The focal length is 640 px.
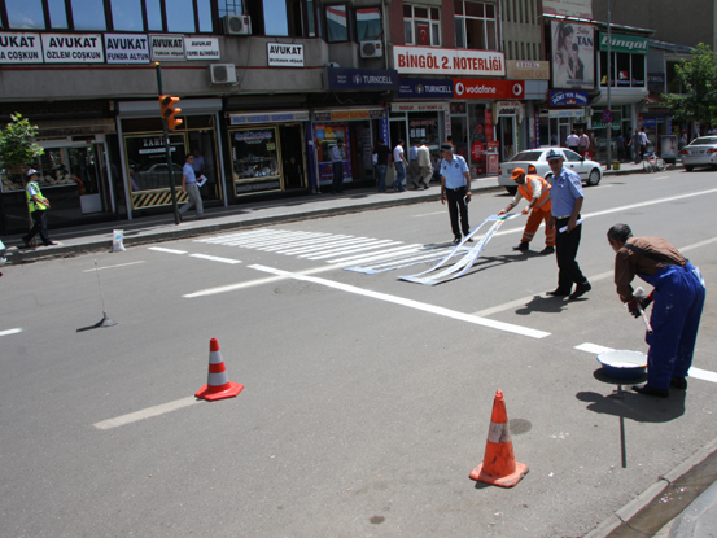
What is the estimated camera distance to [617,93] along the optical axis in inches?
1473

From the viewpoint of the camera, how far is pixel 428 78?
1050 inches

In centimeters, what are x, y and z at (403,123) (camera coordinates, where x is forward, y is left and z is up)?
(2725, -194, 618)

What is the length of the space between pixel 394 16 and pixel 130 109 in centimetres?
1184

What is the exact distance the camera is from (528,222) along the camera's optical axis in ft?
36.4

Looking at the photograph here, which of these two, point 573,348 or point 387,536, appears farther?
point 573,348

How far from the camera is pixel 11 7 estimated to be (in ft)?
56.5

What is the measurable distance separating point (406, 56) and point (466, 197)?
15501 millimetres

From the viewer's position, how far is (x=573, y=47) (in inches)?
1355

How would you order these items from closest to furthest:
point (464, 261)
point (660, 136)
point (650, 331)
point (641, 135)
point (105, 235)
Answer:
1. point (650, 331)
2. point (464, 261)
3. point (105, 235)
4. point (641, 135)
5. point (660, 136)

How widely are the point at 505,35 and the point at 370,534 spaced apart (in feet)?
102

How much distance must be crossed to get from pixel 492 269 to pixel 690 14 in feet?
158

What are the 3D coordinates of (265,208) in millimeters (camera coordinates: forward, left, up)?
(21308, 3067, 2011)

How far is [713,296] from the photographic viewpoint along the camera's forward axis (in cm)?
785

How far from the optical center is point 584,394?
5109 millimetres

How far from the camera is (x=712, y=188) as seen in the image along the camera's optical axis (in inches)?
771

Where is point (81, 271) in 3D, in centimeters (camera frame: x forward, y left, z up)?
(1253, 531, -5)

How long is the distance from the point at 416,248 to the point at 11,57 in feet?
40.4

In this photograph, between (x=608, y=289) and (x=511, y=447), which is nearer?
(x=511, y=447)

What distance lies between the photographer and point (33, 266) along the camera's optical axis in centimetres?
1386

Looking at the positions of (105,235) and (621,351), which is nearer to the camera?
(621,351)

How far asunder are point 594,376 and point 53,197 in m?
17.9

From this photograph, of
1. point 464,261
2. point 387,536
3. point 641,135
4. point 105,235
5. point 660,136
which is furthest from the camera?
point 660,136
